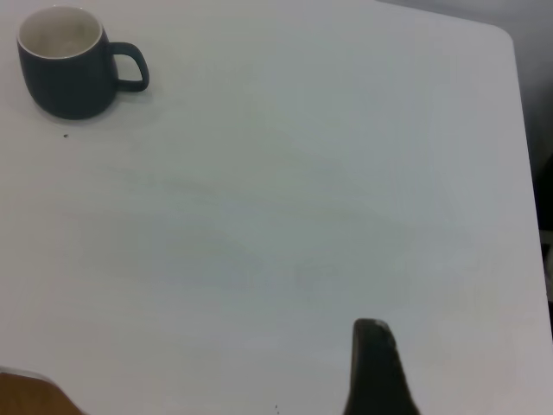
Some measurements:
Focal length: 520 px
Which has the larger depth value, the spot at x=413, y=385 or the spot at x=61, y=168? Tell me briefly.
the spot at x=61, y=168

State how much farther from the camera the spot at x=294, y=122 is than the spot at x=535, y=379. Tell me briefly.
12.3 cm behind.

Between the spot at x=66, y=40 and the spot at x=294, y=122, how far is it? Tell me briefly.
Best guess: 25.9 cm.

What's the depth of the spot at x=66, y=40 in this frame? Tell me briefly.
Its depth is about 55.7 cm.

